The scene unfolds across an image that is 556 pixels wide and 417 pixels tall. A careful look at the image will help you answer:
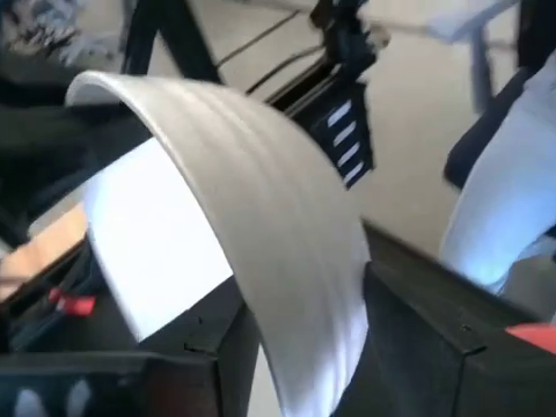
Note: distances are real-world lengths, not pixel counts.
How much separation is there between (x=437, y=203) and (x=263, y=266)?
49.96 inches

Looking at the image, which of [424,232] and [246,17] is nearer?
[424,232]

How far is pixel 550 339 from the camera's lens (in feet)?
0.66

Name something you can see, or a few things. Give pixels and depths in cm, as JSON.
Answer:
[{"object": "white bowl", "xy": [289, 220], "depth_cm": 9.2}]

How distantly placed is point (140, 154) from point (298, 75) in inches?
18.30

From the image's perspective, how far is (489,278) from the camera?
2.078 ft

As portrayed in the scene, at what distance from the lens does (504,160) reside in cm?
63.3

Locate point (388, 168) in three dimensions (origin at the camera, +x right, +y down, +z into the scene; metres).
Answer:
(0.415, -0.150, 1.405)

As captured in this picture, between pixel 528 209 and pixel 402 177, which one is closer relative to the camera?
pixel 528 209

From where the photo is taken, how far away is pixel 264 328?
8.0cm

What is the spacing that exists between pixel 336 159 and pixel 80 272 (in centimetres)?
39.0

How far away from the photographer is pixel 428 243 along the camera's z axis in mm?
1150

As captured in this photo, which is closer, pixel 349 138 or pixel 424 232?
pixel 349 138

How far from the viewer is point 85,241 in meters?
0.44

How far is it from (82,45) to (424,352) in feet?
13.21

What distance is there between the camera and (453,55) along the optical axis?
173.1 cm

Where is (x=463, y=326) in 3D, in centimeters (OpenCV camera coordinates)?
(3.4, 2.1, 6.7)

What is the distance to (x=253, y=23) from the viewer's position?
2680 millimetres
